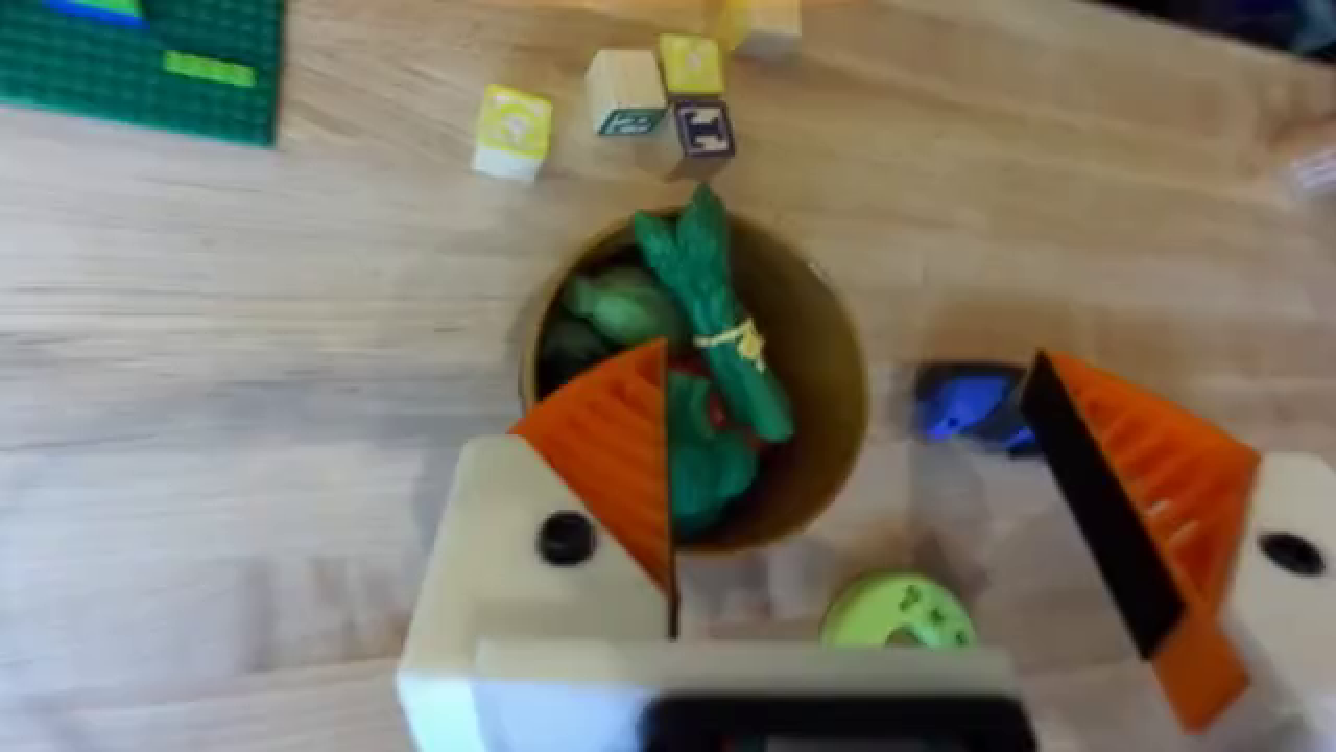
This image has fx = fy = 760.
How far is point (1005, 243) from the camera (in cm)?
50.9
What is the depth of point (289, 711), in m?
0.32
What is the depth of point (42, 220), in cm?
32.1
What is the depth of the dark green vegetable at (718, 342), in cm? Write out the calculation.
Physical size: about 9.1 cm
Endpoints: (679, 217), (745, 424)
Size in the image = sqrt((745 - 679)^2 + (424 - 217)^2) = 217 px
Distance = focal length * physical size / size in the image = 760 * 9.1 / 217 = 31.9 cm
